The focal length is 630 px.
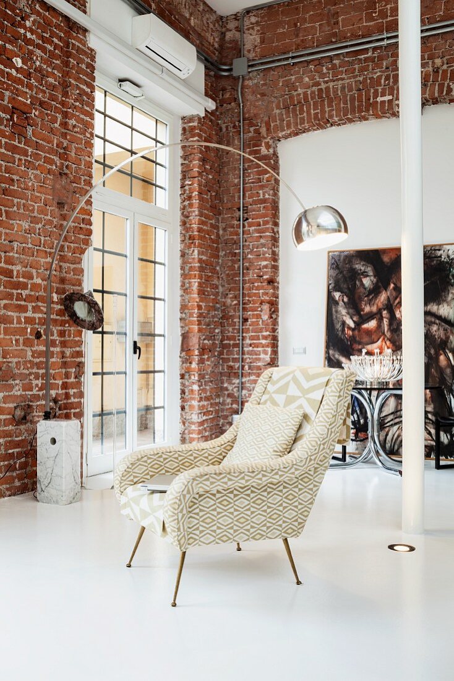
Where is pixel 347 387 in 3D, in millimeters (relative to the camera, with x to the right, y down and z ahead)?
(629, 244, 3318)

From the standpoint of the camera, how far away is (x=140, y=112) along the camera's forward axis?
20.5 feet

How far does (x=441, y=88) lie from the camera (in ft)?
19.4

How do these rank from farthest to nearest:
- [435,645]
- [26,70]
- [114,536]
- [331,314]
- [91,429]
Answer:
1. [331,314]
2. [91,429]
3. [26,70]
4. [114,536]
5. [435,645]

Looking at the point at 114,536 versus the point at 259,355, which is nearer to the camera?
the point at 114,536

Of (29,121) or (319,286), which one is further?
(319,286)

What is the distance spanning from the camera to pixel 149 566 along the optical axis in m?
3.19

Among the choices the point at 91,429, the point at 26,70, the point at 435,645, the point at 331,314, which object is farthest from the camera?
the point at 331,314

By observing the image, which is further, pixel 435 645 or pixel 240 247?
pixel 240 247

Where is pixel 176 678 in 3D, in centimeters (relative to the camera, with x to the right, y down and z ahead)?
(-17, 111, 209)

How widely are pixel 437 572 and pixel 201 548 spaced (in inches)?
49.4

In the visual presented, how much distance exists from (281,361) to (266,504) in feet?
13.3

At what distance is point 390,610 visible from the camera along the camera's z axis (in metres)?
2.67

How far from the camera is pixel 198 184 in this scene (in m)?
6.70

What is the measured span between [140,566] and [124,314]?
3149 millimetres

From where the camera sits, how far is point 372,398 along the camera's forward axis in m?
6.34

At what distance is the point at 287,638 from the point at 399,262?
459cm

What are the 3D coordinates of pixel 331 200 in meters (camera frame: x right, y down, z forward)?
(1.10, -1.47, 6.66)

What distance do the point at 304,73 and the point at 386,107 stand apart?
3.23ft

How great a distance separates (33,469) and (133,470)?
177 centimetres

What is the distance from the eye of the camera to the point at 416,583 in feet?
9.83

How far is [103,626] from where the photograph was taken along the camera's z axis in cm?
248

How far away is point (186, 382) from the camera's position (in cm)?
674
